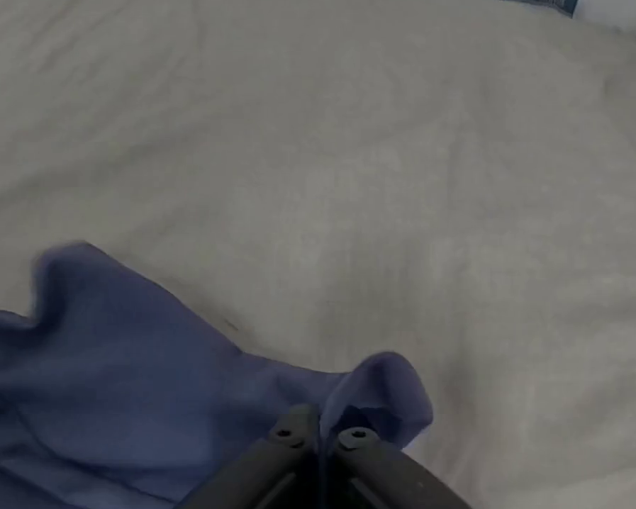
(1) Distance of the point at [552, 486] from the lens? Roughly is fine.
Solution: Seen from the camera, the point at [552, 486] lies at a depth of 13 centimeters.
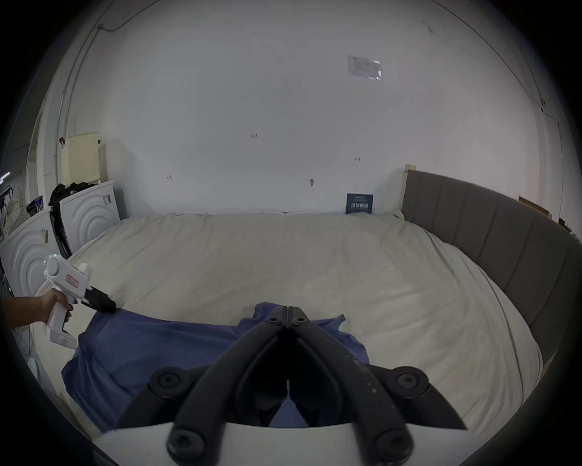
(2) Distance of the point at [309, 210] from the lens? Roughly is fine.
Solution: Seen from the camera, the point at [309, 210] lies at a depth of 106 centimeters.
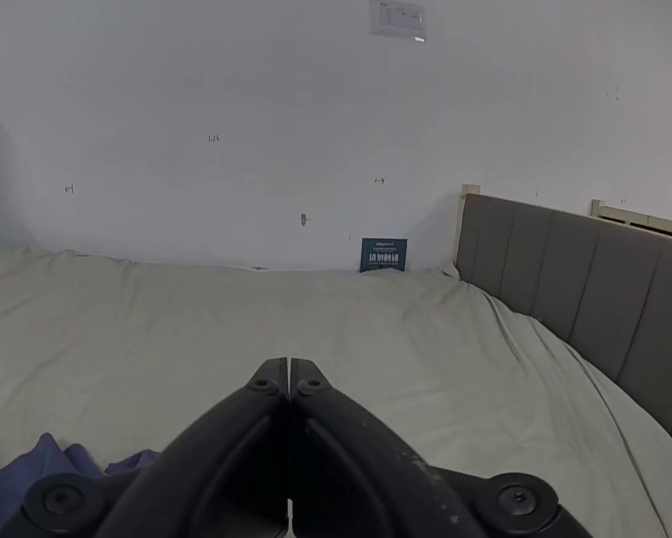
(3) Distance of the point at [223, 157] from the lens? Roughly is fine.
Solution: Seen from the camera, the point at [223, 157] lies at a depth of 107 centimeters.
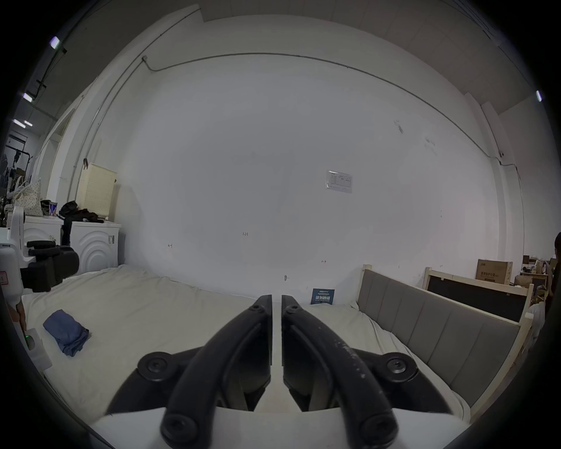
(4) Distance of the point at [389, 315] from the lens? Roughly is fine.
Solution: Seen from the camera, the point at [389, 315] lies at a depth of 69 centimeters.
